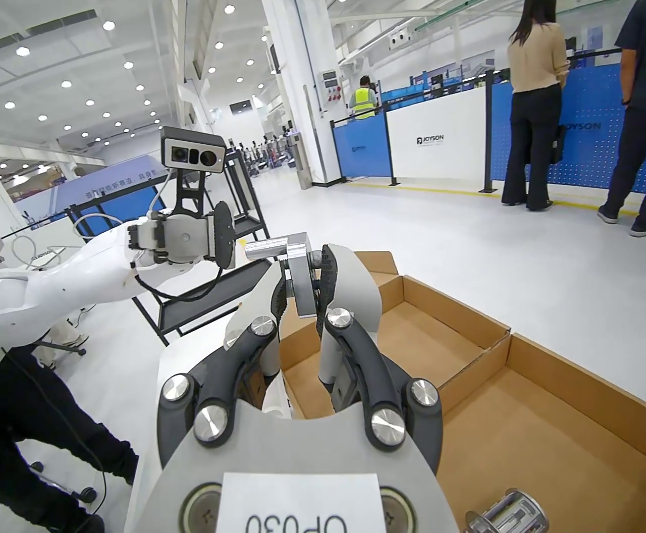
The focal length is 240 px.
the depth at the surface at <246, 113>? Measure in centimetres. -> 522.4 centimetres
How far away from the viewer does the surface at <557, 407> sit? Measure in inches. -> 11.5 inches
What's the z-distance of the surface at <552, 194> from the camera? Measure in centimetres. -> 219.7 centimetres
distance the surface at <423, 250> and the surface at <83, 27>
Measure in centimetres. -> 526.4 centimetres
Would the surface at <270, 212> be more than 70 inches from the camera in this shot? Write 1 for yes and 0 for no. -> 1
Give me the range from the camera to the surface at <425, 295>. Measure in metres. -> 0.478 metres
